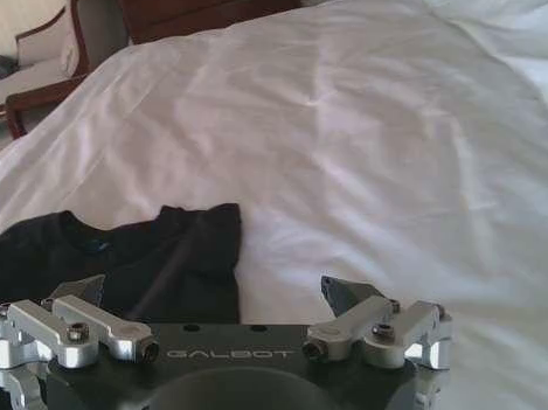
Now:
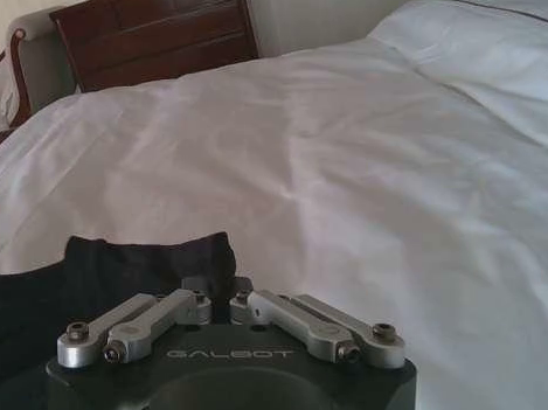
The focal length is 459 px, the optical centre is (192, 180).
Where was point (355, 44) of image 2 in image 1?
out of view
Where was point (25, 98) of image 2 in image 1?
[83, 53]
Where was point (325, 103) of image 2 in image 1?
[348, 40]
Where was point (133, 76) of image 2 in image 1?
[183, 30]
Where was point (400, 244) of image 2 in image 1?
[381, 125]
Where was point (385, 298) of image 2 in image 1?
[365, 153]
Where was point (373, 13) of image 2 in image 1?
out of view
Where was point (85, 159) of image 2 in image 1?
[156, 90]
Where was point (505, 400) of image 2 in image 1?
[420, 190]
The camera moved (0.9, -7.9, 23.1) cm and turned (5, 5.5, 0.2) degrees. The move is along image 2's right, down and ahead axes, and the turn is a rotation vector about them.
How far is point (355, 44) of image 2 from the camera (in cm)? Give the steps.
In image 1: out of view, so can't triangulate
Depth by eye ≈ 115.4 cm
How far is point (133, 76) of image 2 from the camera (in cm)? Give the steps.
In image 1: (183, 30)
Lens distortion: small
Without the rotation = (183, 30) rotated by (-5, -5.5, -0.2) degrees = (139, 73)
Shift in x = 139 − 133 = 6 px, too small to triangulate
Depth by eye ≈ 283.9 cm
